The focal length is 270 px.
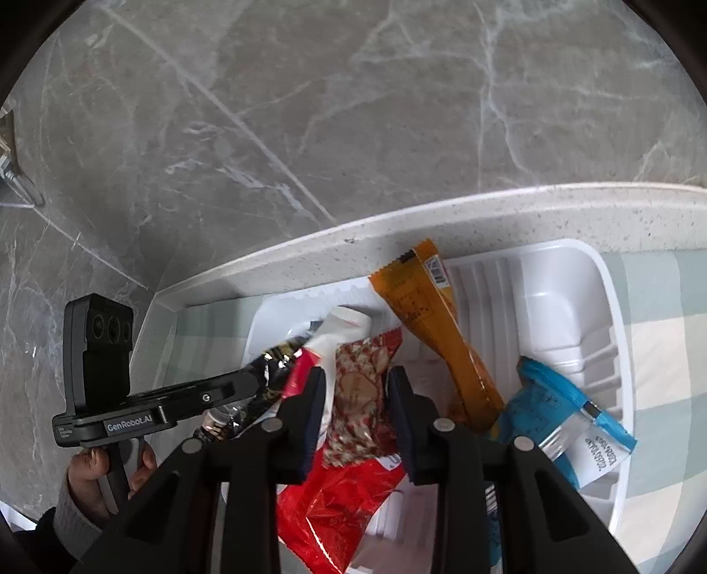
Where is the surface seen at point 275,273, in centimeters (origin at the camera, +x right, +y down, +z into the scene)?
(-7.4, -3.0, 23.9)

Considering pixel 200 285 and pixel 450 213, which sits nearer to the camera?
pixel 450 213

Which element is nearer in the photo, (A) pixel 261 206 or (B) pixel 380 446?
(B) pixel 380 446

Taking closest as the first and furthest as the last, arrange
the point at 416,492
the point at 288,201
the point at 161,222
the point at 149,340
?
the point at 416,492, the point at 288,201, the point at 161,222, the point at 149,340

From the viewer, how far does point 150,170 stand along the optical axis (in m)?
0.146

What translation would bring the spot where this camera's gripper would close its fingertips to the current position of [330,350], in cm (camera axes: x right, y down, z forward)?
(-1.8, -0.9, 4.1)

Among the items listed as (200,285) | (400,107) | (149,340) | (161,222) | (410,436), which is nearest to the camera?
(410,436)

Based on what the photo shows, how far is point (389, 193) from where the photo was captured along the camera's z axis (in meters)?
0.151

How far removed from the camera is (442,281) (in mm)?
134

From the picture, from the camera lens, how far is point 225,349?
0.293 meters

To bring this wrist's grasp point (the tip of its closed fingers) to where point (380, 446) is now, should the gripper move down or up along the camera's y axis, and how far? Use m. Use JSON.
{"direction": "down", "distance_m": 0.022}

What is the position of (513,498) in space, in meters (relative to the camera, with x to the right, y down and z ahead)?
(0.042, 0.051, 0.050)

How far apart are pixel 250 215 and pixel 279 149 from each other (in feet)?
0.238

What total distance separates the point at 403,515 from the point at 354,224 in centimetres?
19.3

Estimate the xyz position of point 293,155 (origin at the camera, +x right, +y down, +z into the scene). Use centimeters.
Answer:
(-3.6, -8.7, 13.5)

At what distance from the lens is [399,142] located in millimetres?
118

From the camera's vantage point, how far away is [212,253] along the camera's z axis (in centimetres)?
25.2

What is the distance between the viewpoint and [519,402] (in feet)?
0.313

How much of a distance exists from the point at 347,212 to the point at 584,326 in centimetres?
16.6

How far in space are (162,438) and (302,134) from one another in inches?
17.29

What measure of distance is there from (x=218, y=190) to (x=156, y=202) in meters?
0.082

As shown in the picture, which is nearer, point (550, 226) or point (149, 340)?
point (550, 226)

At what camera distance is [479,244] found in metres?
0.152

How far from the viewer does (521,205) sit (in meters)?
0.121

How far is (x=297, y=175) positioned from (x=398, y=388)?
0.434 ft

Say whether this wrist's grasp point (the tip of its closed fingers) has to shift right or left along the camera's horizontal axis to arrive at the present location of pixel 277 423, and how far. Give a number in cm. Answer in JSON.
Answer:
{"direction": "left", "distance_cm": 2.6}

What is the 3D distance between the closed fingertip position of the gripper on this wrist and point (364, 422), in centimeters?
2.6
